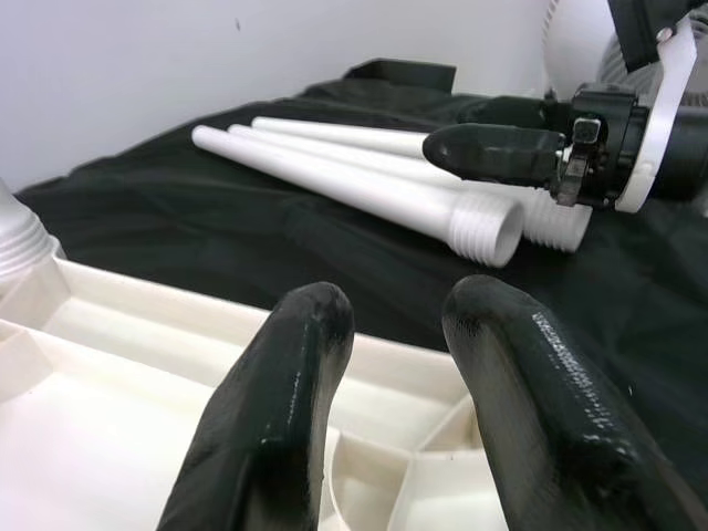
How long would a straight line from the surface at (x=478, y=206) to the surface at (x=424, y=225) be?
Roughly 39 millimeters in a straight line.
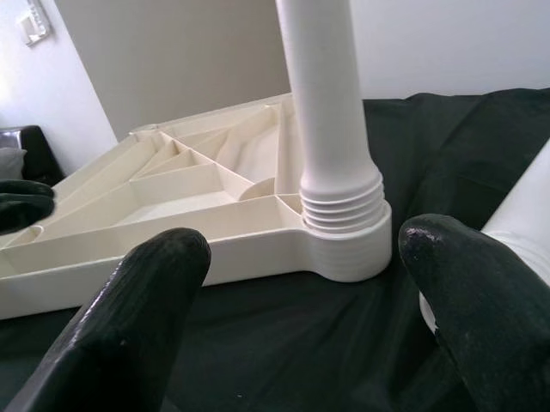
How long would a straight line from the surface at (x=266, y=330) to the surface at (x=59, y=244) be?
Roughly 171 millimeters in a straight line.
